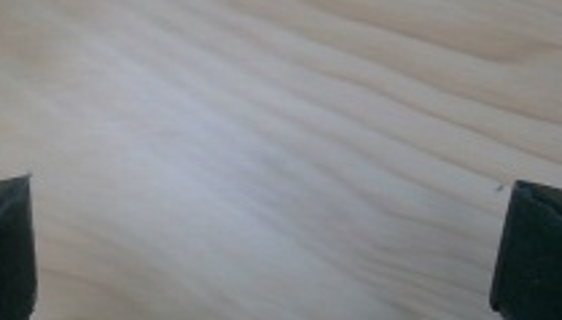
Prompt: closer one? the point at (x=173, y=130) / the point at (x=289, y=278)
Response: the point at (x=289, y=278)

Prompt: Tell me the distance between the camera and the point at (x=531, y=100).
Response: 15.5 centimetres

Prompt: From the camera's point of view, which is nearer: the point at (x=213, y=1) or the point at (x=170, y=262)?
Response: the point at (x=170, y=262)

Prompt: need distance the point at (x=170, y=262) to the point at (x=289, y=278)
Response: 2.7 centimetres

